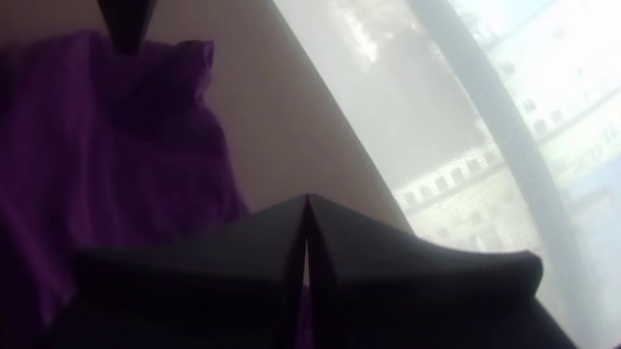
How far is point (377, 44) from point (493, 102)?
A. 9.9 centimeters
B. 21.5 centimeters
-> B.
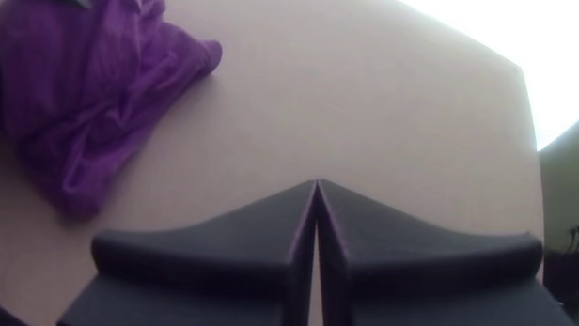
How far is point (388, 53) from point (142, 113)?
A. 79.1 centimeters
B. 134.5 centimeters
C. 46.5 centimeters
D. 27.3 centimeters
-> D.
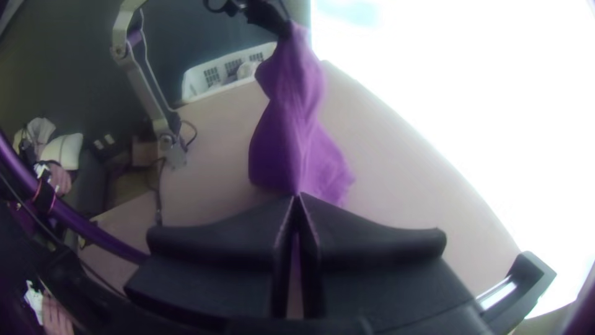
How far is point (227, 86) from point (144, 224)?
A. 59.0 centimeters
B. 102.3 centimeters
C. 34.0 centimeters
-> A.
